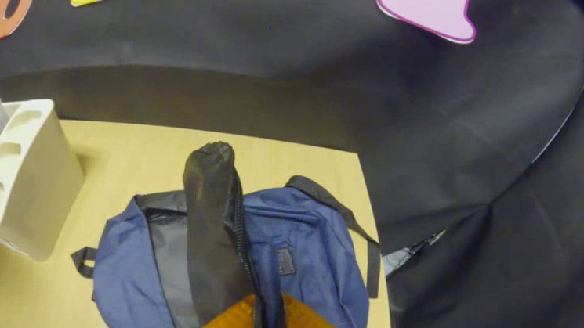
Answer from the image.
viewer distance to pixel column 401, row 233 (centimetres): 71.9
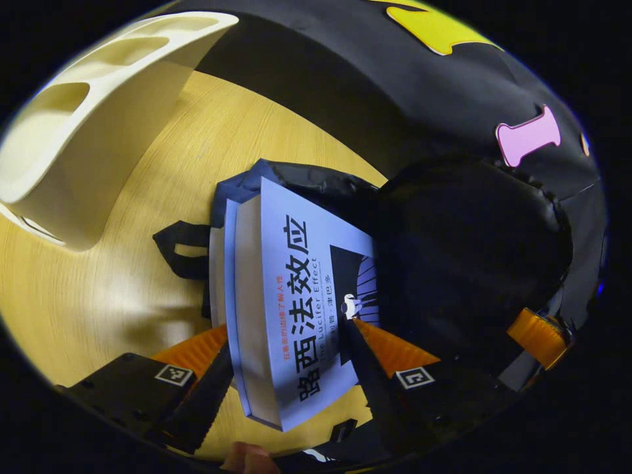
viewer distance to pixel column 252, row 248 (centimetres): 10.6
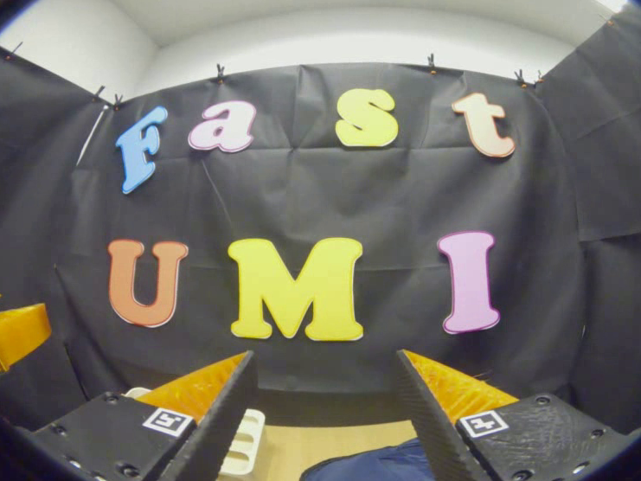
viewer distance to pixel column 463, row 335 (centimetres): 63.5
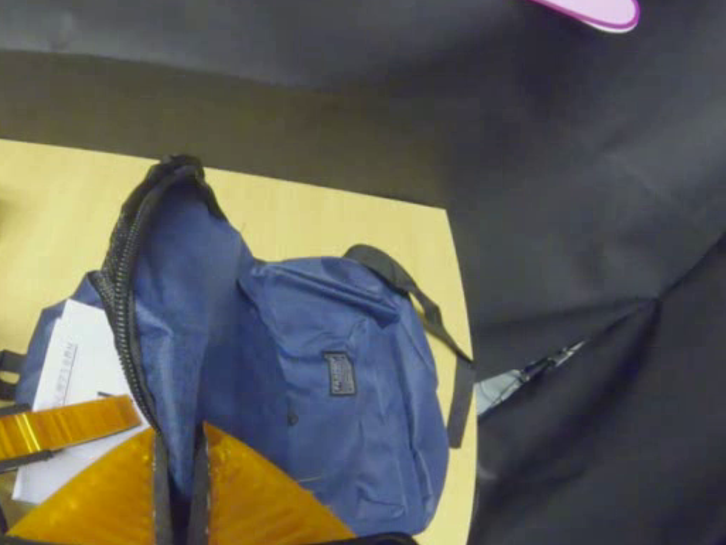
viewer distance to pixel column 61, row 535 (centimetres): 6.5
